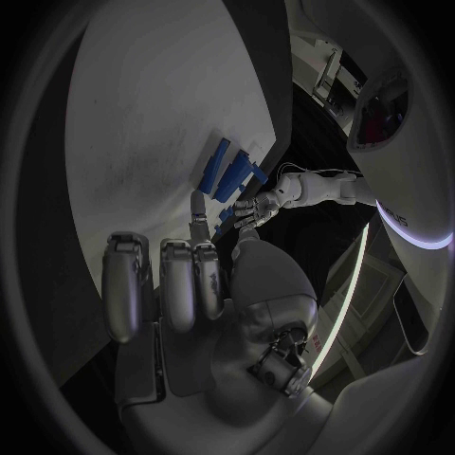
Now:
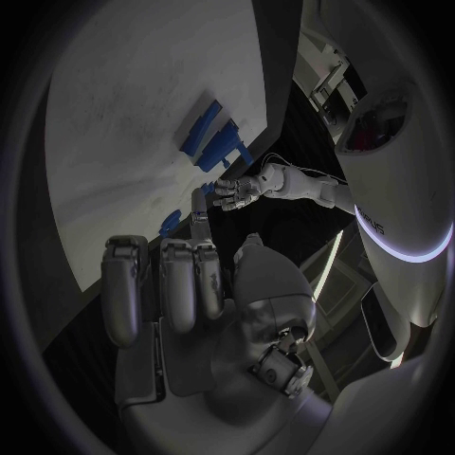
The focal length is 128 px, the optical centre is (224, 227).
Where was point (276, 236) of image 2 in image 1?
[301, 244]
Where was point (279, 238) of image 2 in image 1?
[304, 246]
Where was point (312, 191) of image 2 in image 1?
[331, 192]
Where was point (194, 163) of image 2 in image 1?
[212, 197]
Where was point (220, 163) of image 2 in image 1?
[236, 190]
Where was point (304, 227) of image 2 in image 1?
[329, 228]
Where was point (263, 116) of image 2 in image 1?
[271, 130]
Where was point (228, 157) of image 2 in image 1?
[243, 182]
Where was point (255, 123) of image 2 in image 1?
[264, 140]
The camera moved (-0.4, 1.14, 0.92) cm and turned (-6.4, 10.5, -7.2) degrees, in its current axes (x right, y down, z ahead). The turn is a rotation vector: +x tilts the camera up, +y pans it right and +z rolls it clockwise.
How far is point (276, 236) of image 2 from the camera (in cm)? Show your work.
Match in image 1: (301, 244)
Lens distortion: too large to triangulate
Depth ~ 114.5 cm
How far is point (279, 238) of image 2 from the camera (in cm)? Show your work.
Match in image 1: (304, 246)
Lens distortion: too large to triangulate
Depth ~ 116.1 cm
